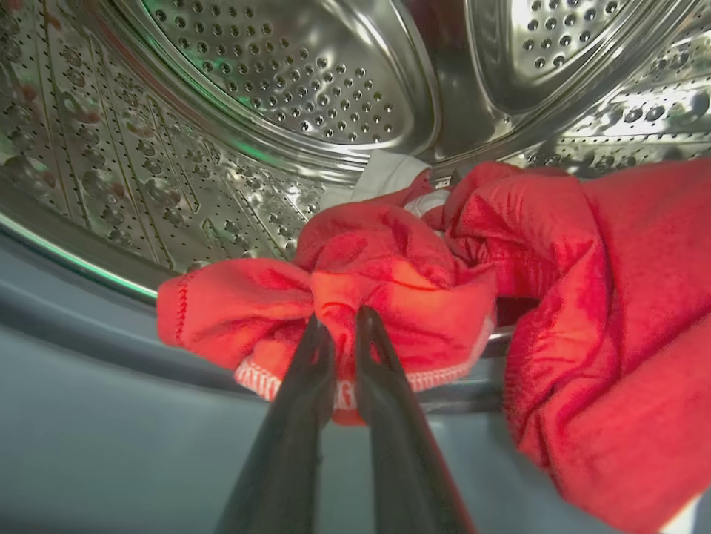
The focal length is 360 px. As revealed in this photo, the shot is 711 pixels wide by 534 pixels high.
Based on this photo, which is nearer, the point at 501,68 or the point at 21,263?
the point at 21,263

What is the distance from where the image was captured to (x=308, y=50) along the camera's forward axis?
0.34m

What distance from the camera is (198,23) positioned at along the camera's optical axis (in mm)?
323

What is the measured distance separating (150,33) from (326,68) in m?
0.16

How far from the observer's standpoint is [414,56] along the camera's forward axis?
33.6 cm

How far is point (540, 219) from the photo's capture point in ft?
0.41

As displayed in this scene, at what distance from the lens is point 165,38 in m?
0.33

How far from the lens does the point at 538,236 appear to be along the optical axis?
0.409 ft

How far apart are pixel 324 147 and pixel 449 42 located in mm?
158

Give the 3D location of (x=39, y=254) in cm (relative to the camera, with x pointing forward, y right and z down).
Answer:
(13.1, -12.1, -0.5)

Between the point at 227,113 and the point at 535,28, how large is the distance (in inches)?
11.55

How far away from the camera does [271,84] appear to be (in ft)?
1.20

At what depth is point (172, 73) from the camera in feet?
1.15

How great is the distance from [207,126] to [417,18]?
0.22 metres

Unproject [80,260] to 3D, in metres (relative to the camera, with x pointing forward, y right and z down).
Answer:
(0.138, -0.109, -0.003)

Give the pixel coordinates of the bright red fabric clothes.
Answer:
(612, 297)
